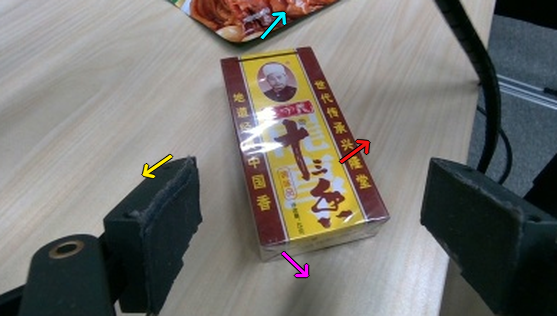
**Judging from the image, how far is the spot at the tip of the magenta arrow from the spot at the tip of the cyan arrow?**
Somewhere around 0.197 m.

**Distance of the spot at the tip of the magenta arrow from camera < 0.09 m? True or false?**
False.

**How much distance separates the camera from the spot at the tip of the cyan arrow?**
Roughly 0.246 m from the viewpoint.

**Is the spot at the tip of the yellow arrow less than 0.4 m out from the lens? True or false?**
True.

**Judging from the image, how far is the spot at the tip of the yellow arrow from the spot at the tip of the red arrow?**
Straight line: 0.129 m.

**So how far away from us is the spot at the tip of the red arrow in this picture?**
The camera is 0.187 m from the spot at the tip of the red arrow.

